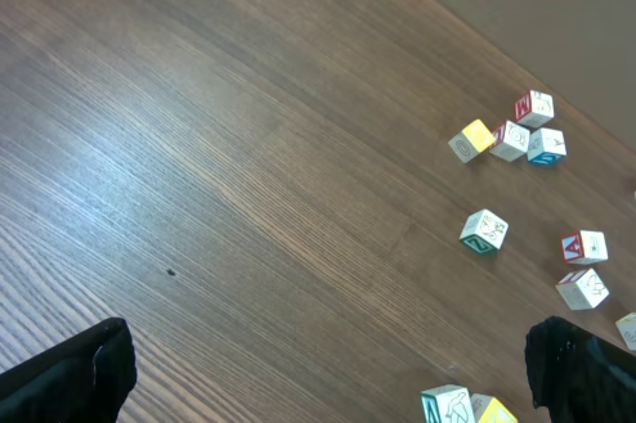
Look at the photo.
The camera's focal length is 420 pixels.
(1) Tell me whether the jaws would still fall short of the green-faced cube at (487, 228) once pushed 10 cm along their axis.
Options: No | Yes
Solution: Yes
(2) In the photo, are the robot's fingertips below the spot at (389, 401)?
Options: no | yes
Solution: no
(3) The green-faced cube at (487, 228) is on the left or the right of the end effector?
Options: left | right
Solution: right
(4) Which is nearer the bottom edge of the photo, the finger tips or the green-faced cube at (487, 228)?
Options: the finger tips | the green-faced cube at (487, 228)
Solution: the finger tips
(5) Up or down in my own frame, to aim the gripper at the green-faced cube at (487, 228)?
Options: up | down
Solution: down
